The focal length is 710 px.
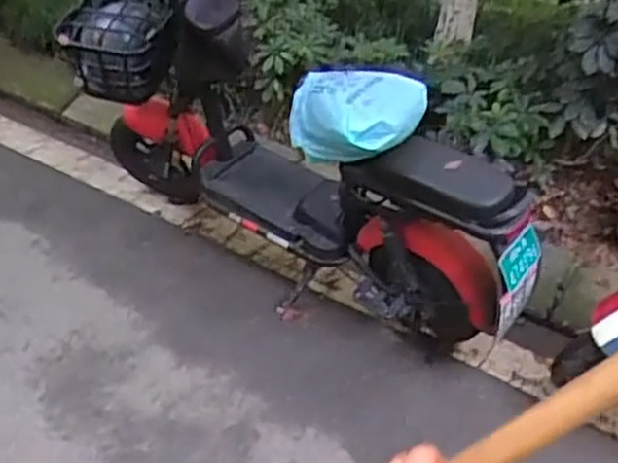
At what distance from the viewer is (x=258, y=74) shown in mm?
2484

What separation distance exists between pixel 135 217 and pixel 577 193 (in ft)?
4.780

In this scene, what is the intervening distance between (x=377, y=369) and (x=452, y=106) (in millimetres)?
899

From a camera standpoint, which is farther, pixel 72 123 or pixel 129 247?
pixel 72 123

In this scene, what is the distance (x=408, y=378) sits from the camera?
5.639 ft

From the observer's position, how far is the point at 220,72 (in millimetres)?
1792

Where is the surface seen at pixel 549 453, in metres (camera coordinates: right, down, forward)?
(0.521, 0.482, 1.527)

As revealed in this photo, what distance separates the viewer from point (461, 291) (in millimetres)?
1621

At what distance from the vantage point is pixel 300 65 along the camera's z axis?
7.713ft

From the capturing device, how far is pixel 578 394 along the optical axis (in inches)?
16.74

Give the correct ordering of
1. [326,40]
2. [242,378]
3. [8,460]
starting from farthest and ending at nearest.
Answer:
[326,40] > [242,378] > [8,460]

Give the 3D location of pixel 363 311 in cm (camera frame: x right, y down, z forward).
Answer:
(14.3, 21.1, 186.8)

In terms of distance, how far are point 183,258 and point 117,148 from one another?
413 millimetres

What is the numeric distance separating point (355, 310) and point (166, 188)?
2.514 ft

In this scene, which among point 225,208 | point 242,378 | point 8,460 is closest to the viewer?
point 8,460

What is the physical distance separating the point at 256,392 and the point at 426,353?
0.446 meters

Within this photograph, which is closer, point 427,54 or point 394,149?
point 394,149

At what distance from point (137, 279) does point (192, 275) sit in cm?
15.0

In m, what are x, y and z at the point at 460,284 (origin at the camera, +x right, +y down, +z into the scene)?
(0.344, 0.120, 1.600)

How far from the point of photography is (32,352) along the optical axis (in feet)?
5.671

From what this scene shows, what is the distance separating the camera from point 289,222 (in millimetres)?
1855

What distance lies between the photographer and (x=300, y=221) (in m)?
1.834
